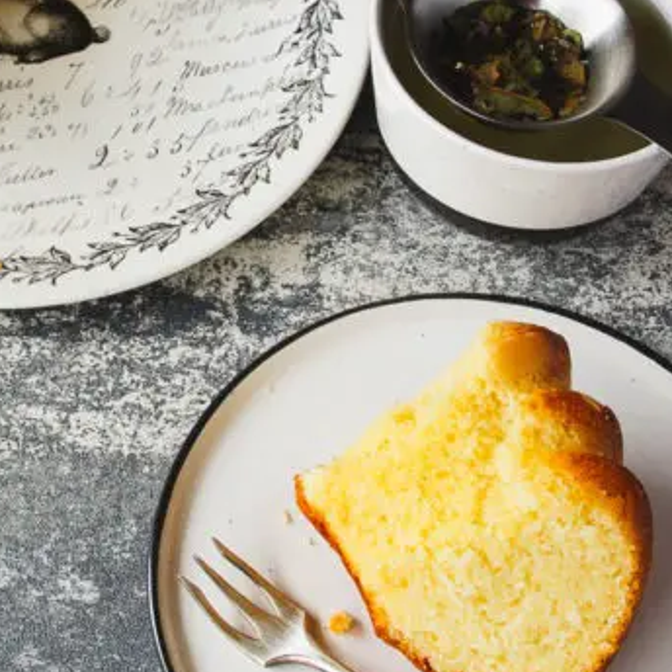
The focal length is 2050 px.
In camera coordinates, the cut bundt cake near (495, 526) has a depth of 54.3 centimetres.
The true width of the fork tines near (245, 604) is 1.9 centimetres.
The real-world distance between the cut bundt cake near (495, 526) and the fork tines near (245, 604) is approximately 7.3 centimetres.
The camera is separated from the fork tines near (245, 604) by 56.2 centimetres.
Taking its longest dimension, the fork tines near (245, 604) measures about 3.1 centimetres.
